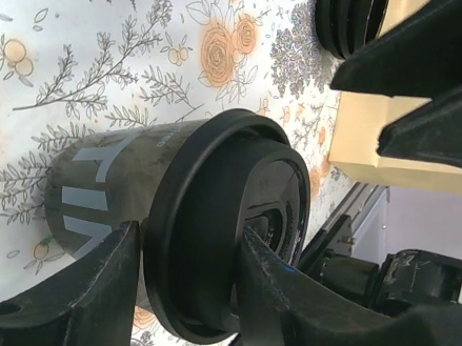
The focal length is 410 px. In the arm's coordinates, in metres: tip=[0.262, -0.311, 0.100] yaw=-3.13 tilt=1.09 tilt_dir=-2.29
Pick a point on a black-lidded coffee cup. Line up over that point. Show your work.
Black-lidded coffee cup: pixel (198, 180)
Spot straight below the gripper: (59, 204)
Offset right in the picture ≈ -0.009 m (as if seen from straight overhead; perspective puts the point's pixel right of the landing spot)
Offset up in the picture ≈ 0.021 m
Picture right, in the arm's axes = (cos(yaw), sin(yaw)) = (cos(-3.13), sin(-3.13)) = (-1.000, -0.012)
Picture up, in the arm's axes = (-sin(yaw), cos(yaw)) = (0.012, -1.000)
Move = offset right * picture right + offset up * picture up = -0.009 * (-1.000, -0.012) + 0.021 * (0.012, -1.000) = (0.009, -0.021) m
Target = tip + move = (0.262, -0.311) + (0.009, -0.021) = (0.271, -0.332) m
Distance to move = sqrt(0.009^2 + (-0.021)^2) = 0.023 m
Lined up already (within 0.02 m)? 0.023 >= 0.02, so no
